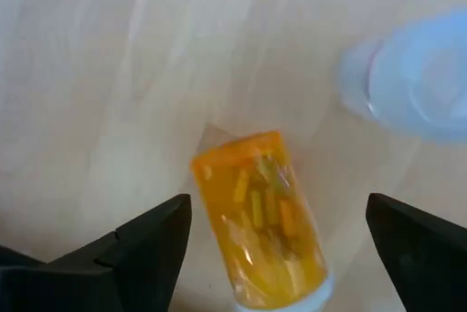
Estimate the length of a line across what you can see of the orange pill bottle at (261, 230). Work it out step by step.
Physical size ~ 3.8 cm
Edges: (218, 245), (311, 215)
Size in pixels = sqrt((311 - 218)**2 + (245 - 215)**2) = 98 px
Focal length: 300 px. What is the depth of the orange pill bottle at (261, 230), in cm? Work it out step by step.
Depth = focal length * physical size / size in pixels = 300 * 3.8 / 98 = 11.6 cm
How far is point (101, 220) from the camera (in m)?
0.15
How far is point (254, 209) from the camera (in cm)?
10.9
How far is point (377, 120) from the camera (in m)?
0.13
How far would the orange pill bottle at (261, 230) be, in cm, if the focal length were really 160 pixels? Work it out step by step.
Depth = focal length * physical size / size in pixels = 160 * 3.8 / 98 = 6.2 cm
